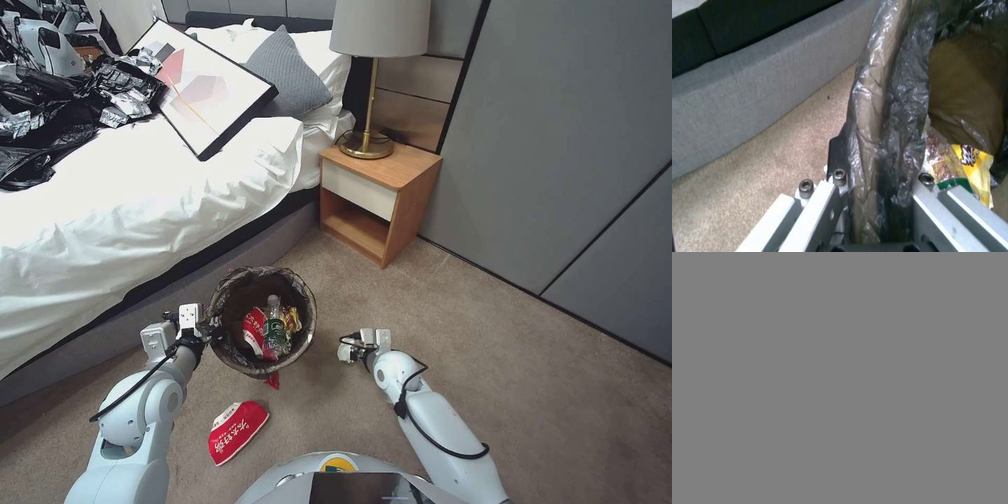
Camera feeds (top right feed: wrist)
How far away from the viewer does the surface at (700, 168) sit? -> 406 mm
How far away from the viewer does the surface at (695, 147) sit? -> 363 mm
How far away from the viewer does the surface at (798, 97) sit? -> 491 mm
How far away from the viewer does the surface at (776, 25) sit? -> 358 mm
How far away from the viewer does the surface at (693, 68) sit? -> 302 mm
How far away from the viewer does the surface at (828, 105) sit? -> 539 mm
